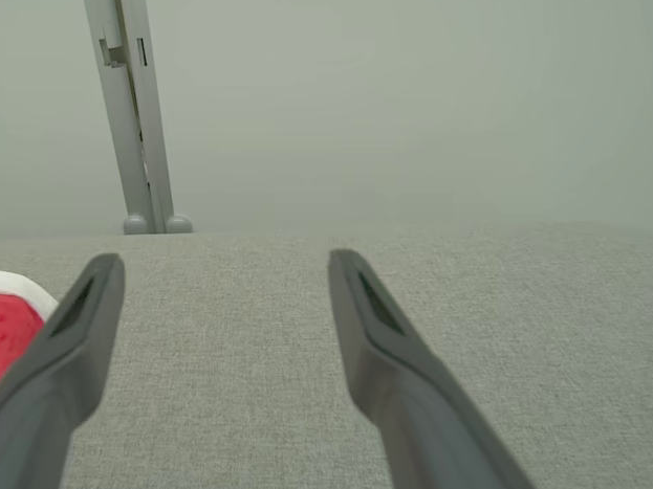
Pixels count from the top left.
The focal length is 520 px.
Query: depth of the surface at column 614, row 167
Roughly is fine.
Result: 77 centimeters
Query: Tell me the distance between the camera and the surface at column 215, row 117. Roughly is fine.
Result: 68 centimeters
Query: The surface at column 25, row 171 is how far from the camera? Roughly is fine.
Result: 70 centimeters
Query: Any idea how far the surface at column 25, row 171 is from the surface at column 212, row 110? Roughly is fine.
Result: 30 centimeters
